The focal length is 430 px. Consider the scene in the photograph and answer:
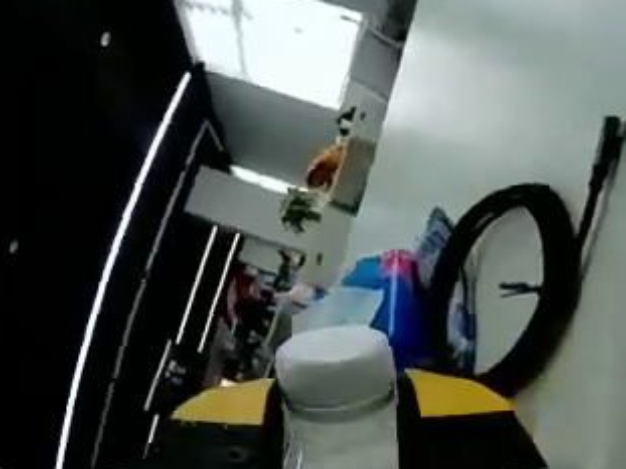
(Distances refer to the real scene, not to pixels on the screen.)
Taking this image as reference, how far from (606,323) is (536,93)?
0.182 m

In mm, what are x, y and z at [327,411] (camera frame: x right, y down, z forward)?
(3, 48, 107)

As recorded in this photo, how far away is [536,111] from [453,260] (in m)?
0.118

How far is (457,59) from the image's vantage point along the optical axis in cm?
50.2

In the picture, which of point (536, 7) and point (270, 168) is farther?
point (270, 168)

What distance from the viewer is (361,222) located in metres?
1.012

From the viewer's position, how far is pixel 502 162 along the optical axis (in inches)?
11.48

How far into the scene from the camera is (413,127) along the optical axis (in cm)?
69.4

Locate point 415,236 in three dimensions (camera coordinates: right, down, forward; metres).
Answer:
(0.117, 0.004, 0.481)

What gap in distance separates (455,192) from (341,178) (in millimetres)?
2989

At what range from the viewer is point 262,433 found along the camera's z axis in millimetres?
88

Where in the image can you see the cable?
(510, 282)

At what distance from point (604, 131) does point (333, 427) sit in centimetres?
17.0

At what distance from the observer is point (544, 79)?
0.800ft

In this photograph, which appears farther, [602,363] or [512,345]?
[512,345]

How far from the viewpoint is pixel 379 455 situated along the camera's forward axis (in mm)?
102

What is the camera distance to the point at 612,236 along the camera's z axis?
149 millimetres

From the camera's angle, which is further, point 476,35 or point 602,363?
point 476,35
